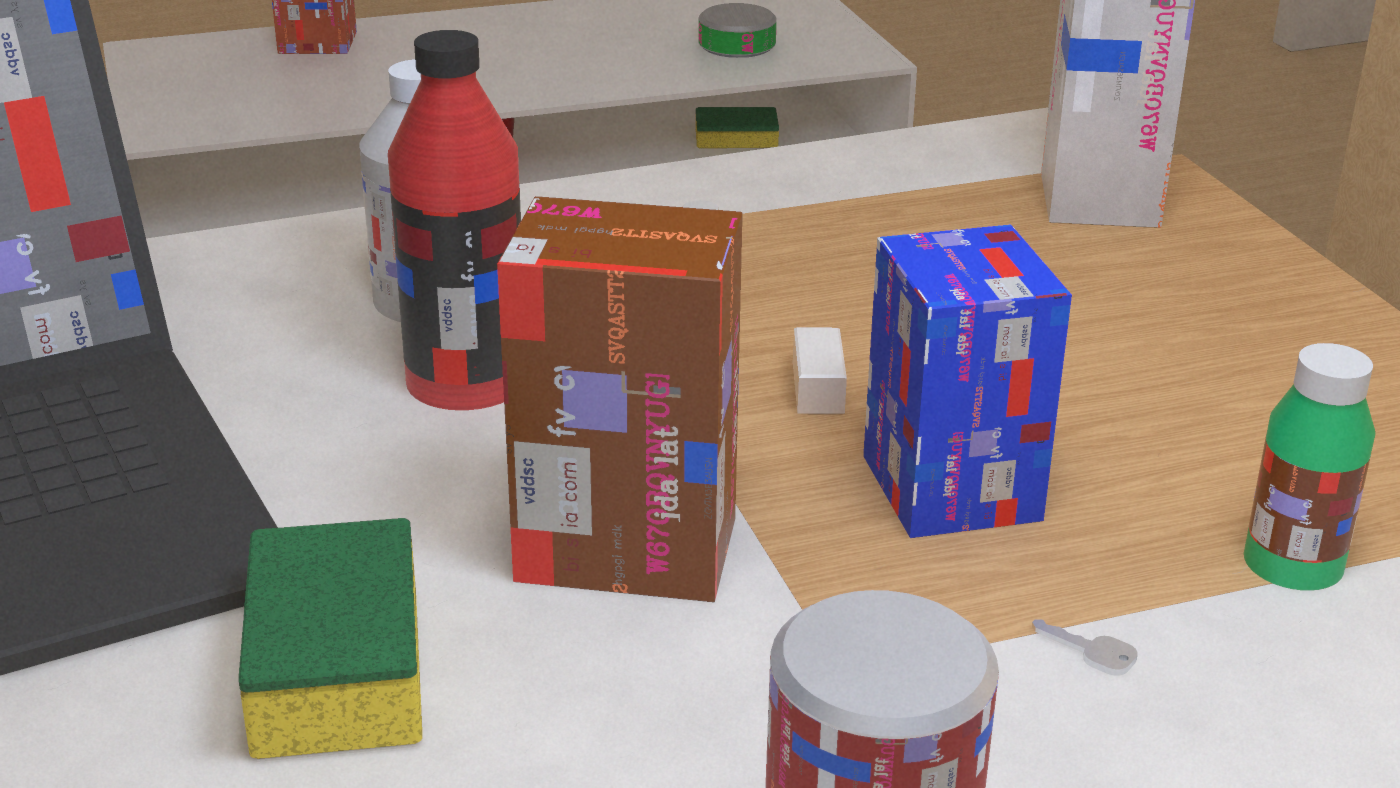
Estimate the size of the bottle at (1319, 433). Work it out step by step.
True size ≈ 11.0 cm
Endpoints: (1289, 588), (1338, 344)
Apparent size = √((1338 − 1289)² + (588 − 344)²) = 249 px
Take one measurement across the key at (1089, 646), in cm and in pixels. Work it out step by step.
True size ≈ 4.5 cm
Endpoints: (1032, 624), (1133, 664)
Apparent size = √((1133 − 1032)² + (664 − 624)²) = 109 px
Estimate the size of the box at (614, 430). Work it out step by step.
True size ≈ 16.8 cm
Endpoints: (611, 591), (620, 203)
Apparent size = √((620 − 611)² + (591 − 203)²) = 388 px
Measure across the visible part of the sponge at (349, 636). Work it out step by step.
True size ≈ 6.7 cm
Endpoints: (241, 645), (417, 631)
Apparent size = √((417 − 241)² + (645 − 631)²) = 177 px
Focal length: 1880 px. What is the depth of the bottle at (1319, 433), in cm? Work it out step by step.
Depth = focal length × true size ÷ apparent size = 1880 × 11.0 ÷ 249 = 83.1 cm
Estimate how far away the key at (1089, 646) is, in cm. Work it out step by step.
Depth = focal length × true size ÷ apparent size = 1880 × 4.5 ÷ 109 = 77.6 cm
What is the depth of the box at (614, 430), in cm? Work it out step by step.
Depth = focal length × true size ÷ apparent size = 1880 × 16.8 ÷ 388 = 81.4 cm
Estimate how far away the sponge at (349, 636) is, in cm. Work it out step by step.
Depth = focal length × true size ÷ apparent size = 1880 × 6.7 ÷ 177 = 71.2 cm
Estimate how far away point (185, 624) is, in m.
0.795
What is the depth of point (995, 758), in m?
0.727
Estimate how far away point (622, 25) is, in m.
2.112
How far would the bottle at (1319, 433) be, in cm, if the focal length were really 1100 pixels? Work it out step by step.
Depth = focal length × true size ÷ apparent size = 1100 × 11.0 ÷ 249 = 48.6 cm
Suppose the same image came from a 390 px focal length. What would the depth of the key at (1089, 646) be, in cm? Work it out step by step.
Depth = focal length × true size ÷ apparent size = 390 × 4.5 ÷ 109 = 16.1 cm
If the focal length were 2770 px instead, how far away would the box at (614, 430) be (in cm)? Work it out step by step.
Depth = focal length × true size ÷ apparent size = 2770 × 16.8 ÷ 388 = 119.9 cm
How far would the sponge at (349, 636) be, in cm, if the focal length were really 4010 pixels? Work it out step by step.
Depth = focal length × true size ÷ apparent size = 4010 × 6.7 ÷ 177 = 151.8 cm
